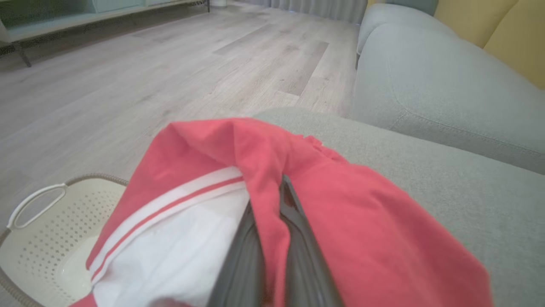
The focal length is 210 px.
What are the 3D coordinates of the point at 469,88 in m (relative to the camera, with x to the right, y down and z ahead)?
(0.473, -0.178, 0.479)

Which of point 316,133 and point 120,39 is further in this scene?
point 120,39

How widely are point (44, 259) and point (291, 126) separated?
0.564 meters

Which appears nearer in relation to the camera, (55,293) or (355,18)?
(55,293)

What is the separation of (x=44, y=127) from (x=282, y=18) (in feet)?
8.660

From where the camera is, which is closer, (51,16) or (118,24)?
(51,16)

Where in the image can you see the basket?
(38,238)

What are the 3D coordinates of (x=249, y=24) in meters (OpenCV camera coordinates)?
(-0.241, -1.450, 2.157)

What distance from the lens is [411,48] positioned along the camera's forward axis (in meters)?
0.707

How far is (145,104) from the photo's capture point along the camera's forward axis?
93.4cm

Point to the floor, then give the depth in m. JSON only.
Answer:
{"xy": [149, 85], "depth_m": 1.052}

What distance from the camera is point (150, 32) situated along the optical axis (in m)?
1.678

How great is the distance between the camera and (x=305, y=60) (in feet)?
5.104

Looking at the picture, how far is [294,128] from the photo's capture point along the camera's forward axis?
0.288m

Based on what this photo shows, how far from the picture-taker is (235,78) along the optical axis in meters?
1.211

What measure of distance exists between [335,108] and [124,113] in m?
0.979

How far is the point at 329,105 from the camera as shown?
43.20 inches

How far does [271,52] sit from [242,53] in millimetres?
236

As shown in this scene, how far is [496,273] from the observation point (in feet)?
0.497
